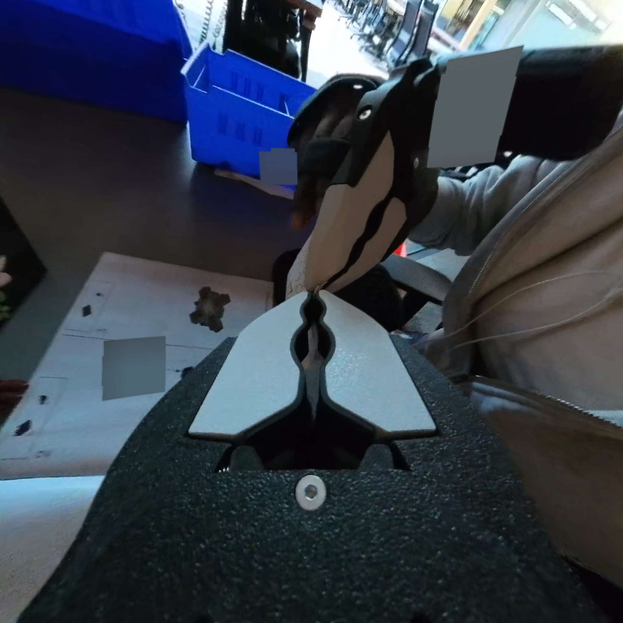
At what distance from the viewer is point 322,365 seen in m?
0.258

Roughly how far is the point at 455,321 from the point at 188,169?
42.5 cm

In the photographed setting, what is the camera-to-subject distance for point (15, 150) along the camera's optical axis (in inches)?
11.60

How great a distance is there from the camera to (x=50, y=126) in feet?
1.096

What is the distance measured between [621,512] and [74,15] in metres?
0.686

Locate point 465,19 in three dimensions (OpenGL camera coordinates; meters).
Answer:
(2.538, 4.800, -4.299)

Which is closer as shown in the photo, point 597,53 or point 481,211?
point 597,53

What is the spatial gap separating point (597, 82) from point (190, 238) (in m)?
0.336

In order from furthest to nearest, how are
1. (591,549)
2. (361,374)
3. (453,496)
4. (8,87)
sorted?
(8,87), (591,549), (361,374), (453,496)

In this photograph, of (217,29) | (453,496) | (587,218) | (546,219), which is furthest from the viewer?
(217,29)

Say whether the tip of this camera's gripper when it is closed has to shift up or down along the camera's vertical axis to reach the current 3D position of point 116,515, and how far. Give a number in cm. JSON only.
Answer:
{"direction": "down", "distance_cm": 4.8}

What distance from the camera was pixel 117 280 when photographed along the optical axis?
0.253m

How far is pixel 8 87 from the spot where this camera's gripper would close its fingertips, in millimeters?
526

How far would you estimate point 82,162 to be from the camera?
32.0 cm

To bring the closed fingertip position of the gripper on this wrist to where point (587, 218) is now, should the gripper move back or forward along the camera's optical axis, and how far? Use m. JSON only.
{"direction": "forward", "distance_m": 0.079}

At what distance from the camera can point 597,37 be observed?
3743 mm

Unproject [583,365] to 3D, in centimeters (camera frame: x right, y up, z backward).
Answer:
(20.7, -4.1, -19.8)

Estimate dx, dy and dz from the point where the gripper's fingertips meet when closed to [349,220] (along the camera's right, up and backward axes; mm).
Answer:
(19, 37, 12)

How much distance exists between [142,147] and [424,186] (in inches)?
15.89

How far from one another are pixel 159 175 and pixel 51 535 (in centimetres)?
38.0

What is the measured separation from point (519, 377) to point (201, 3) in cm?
317.5

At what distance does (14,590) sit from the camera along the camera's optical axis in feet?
0.446

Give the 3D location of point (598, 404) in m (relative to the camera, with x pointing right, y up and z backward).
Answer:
(0.204, -0.066, -0.185)

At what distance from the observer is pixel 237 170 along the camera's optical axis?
403 mm

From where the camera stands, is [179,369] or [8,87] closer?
[179,369]

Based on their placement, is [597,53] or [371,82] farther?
[371,82]

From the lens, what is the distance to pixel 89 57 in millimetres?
340
